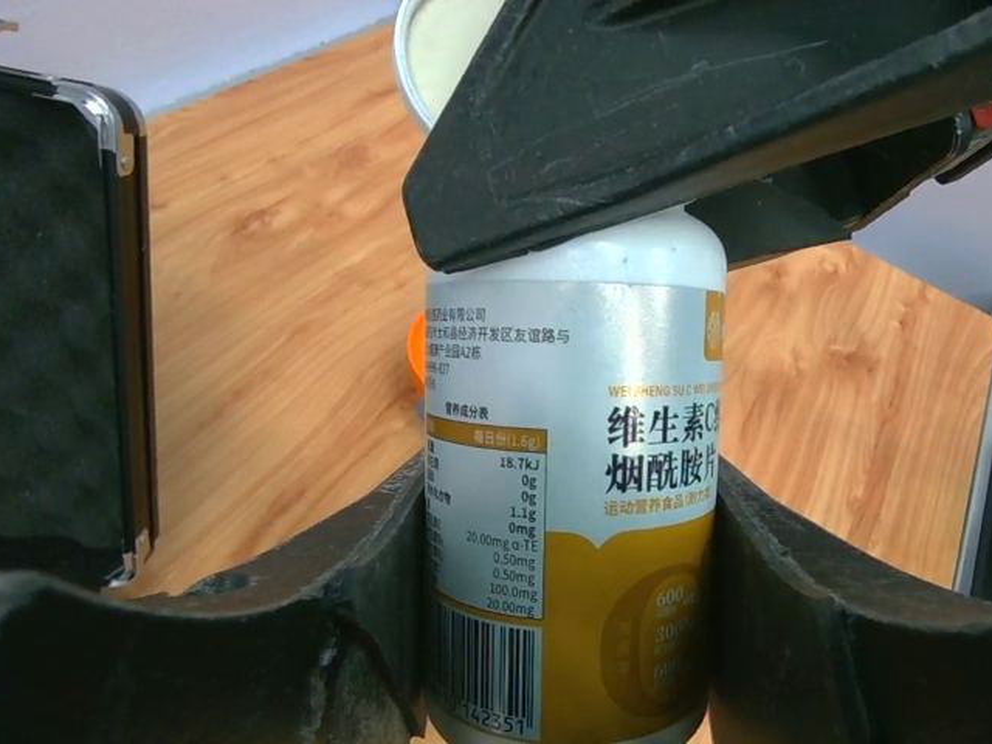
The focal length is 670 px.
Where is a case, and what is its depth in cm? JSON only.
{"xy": [31, 375], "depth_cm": 26.7}
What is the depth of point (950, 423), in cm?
53.2
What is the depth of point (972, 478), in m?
0.501
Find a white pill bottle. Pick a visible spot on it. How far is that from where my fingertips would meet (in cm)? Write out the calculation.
Where the fingertips would meet: at (572, 457), depth ≈ 14.9 cm
White pill bottle: at (574, 332), depth ≈ 8.9 cm
Forward = object depth - fingertip depth = 8.9 - 14.9 = -6.0 cm
Right of the fingertips ≈ 0.1 cm
Down from the fingertips ≈ -2.4 cm
Distance = √(forward² + right² + down²) = √((-6.0)² + 0.1² + (-2.4)²) = 6.5 cm
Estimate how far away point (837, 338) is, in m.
0.567
